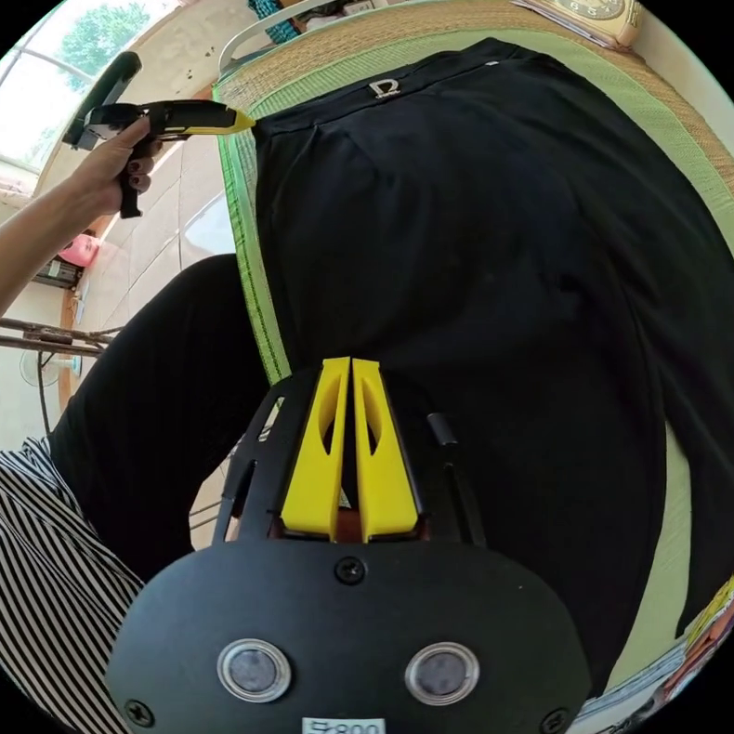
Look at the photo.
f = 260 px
1. Given 9 centimeters, is the surface at 299,333 nearer the camera than that?
Options: No | Yes
No
2. Does the camera see the surface at 302,477 from a shorter distance than the surface at 306,570?
Options: No | Yes
No
3. how far is it the surface at 254,459 to the surface at 294,504
Options: 2.0 centimeters | 3.6 centimeters
2.0 centimeters
4. What depth would a depth sensor at the camera report for the surface at 386,165?
Options: 5.5 centimeters | 10.4 centimeters | 19.5 centimeters
19.5 centimeters
5. Along the viewing direction, how far away is the surface at 273,458?
Options: 3.9 centimeters | 7.1 centimeters
7.1 centimeters
6. How far back from the lens is the surface at 294,504?
Options: 1.3 centimeters | 2.9 centimeters | 13.0 centimeters | 6.1 centimeters
6.1 centimeters
7. If you measured straight from the surface at 386,165 to the surface at 273,458 with a ruler, what would you get?
Options: 12.7 centimeters | 24.7 centimeters | 6.6 centimeters
24.7 centimeters
